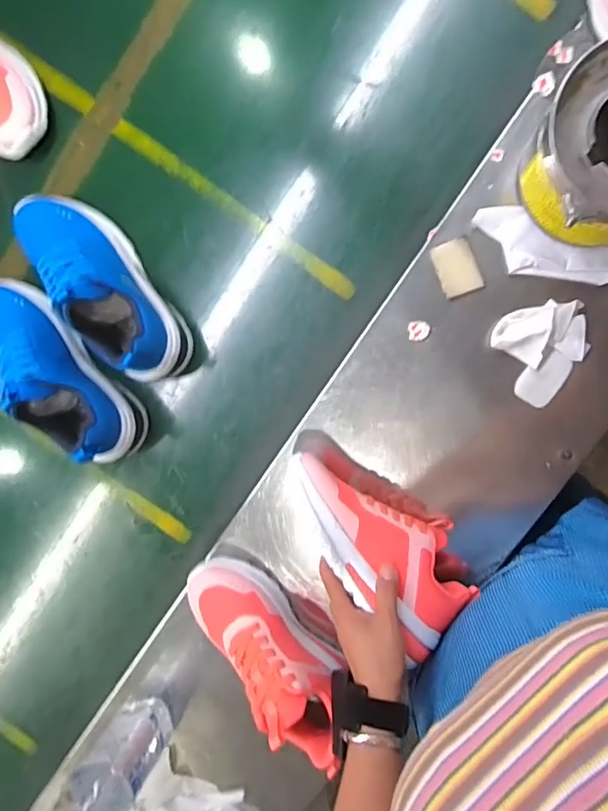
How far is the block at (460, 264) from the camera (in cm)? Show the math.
Opposite edges: (446, 241), (466, 294)
True size across the view ~ 5.9 cm
Size in the image = sqrt((466 - 446)**2 + (294 - 241)**2) = 57 px
Focal length ~ 510 px
Distance from the camera = focal length * true size / size in the image = 510 * 5.9 / 57 = 52.8 cm
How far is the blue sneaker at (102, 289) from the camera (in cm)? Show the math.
Opposite edges: (36, 195), (163, 380)
True size across the view ~ 23.4 cm
Size in the image = sqrt((163 - 36)**2 + (380 - 195)**2) = 224 px
Distance from the camera = focal length * true size / size in the image = 510 * 23.4 / 224 = 53.3 cm
